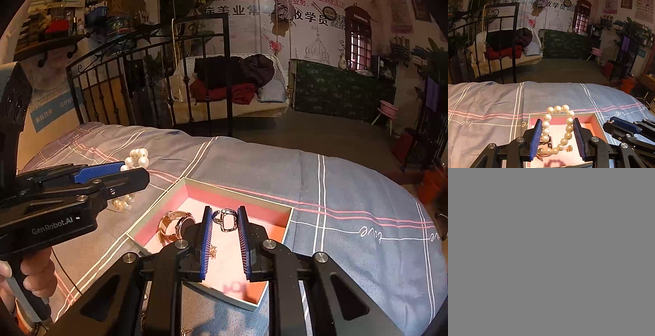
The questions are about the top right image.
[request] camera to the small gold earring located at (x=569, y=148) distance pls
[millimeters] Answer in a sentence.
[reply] The camera sees the small gold earring located at (x=569, y=148) at a depth of 221 mm.
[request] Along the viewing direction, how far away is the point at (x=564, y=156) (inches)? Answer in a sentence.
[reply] The point at (x=564, y=156) has a depth from the camera of 8.0 in.
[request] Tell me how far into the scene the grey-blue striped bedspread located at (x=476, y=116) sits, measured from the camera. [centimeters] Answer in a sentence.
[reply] The grey-blue striped bedspread located at (x=476, y=116) sits 28.0 cm from the camera.
